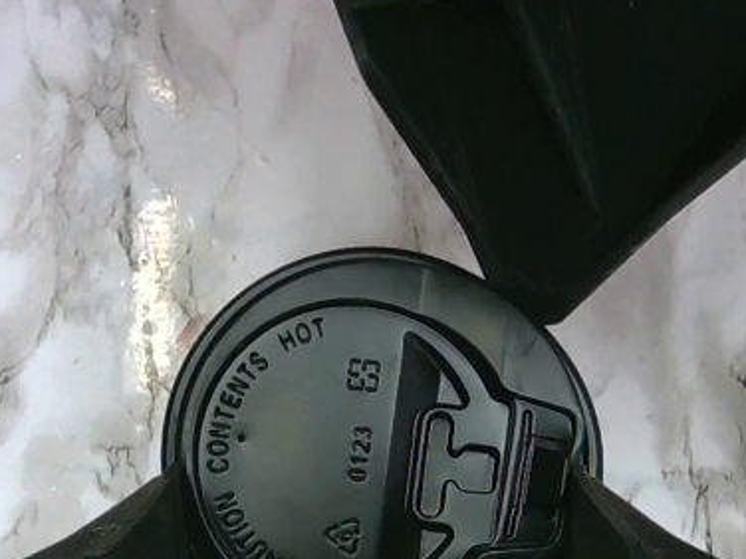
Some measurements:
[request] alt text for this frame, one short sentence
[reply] A black plastic lid with raised lettering on a marbled surface, seen from above.
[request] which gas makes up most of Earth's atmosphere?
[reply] Nitrogen
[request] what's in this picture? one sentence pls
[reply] A round black hot-drink lid sits at the bottom of the view, with a dark angular object reaching in from the top right, over a white and grey marble-patterned surface.
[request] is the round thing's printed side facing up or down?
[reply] Facing up
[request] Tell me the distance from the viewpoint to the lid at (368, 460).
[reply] 148 millimeters
